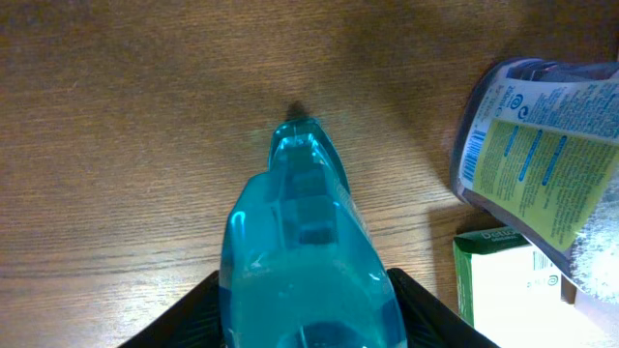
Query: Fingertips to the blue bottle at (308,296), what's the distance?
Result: The straight-line distance between the gripper tips and the blue bottle at (308,296) is 2.4 cm.
